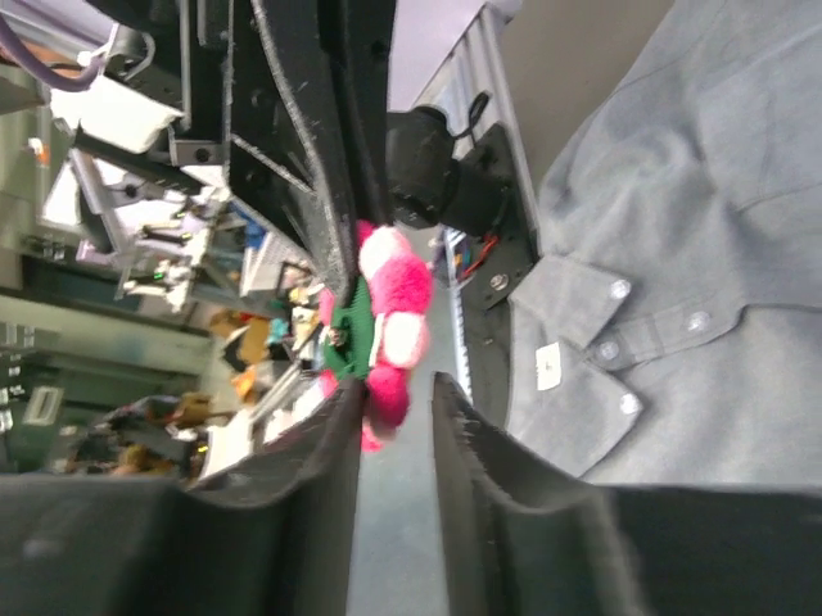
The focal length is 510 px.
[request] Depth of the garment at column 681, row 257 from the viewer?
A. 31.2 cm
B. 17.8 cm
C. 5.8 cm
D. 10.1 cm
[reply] A. 31.2 cm
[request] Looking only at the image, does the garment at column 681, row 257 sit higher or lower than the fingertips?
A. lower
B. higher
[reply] B. higher
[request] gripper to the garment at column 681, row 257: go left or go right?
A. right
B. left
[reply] A. right
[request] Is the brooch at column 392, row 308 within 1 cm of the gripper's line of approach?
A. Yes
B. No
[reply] B. No
